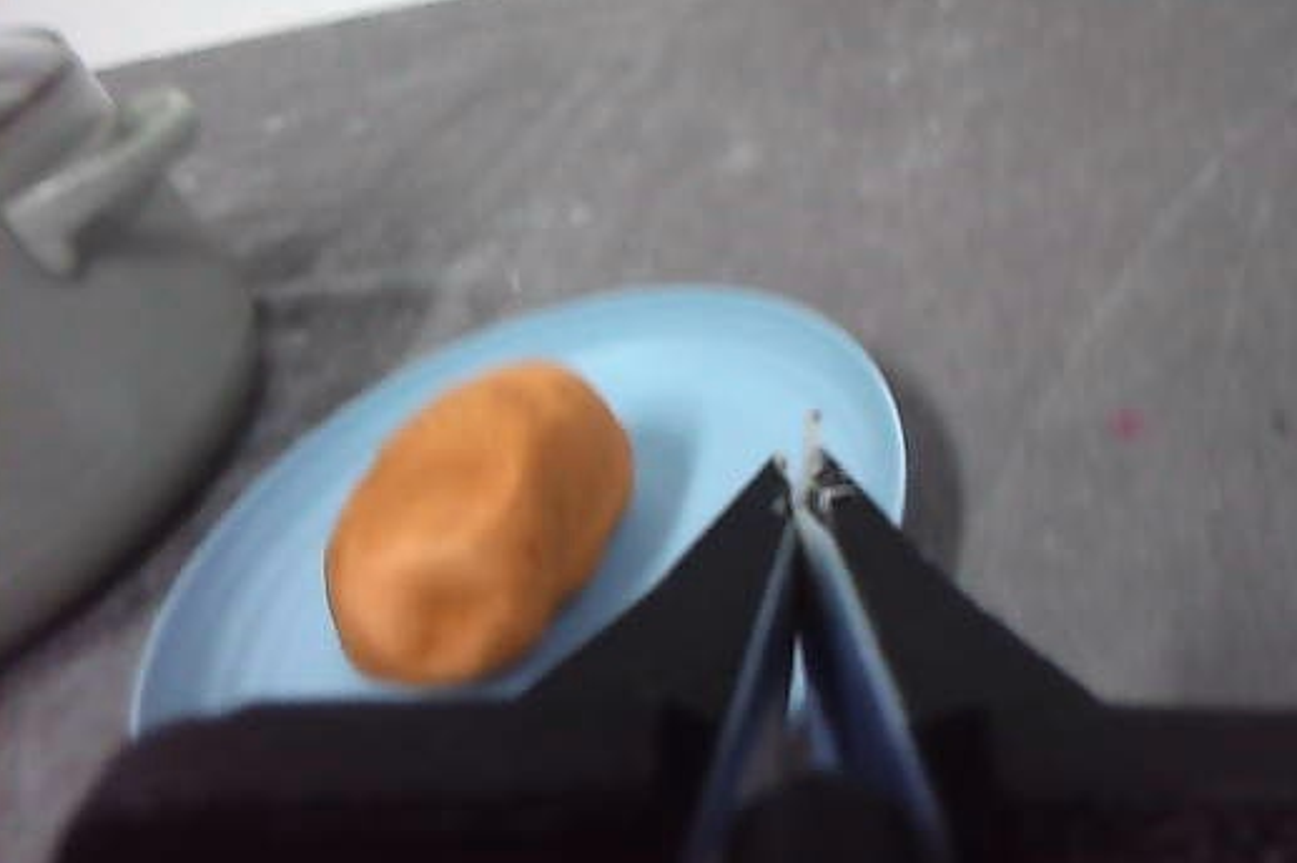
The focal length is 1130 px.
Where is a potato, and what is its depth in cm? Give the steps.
Location: (477, 523)
Edges: (354, 663), (593, 388)
Size in the image = √((593 − 354)² + (663 − 388)²) = 364 px
True size ≈ 8.4 cm
Depth = focal length × true size ÷ size in the image = 1130 × 8.4 ÷ 364 = 26.1 cm
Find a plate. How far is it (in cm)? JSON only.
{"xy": [736, 372], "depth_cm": 35.0}
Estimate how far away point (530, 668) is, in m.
0.28
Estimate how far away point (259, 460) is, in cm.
39.0
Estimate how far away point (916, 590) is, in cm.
9.6
